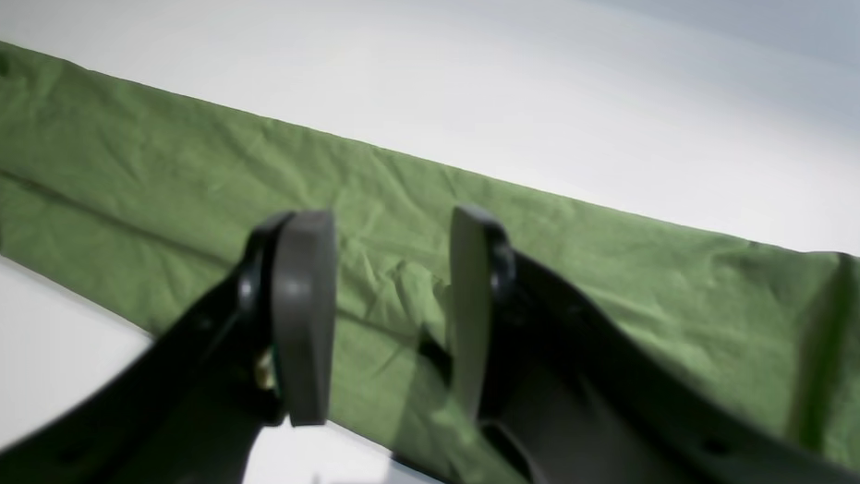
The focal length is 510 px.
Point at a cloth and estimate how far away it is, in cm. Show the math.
Position in the image: (112, 177)
Endpoints: (367, 438), (436, 163)
Apparent size = √((436 − 367)² + (438 − 163)²) = 284 px
Physical size ≈ 18.8 cm
Depth = focal length × physical size / apparent size = 510 × 18.8 / 284 = 33.8 cm
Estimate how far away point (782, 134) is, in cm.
36.3
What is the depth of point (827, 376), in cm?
29.2
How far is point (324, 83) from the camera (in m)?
0.39
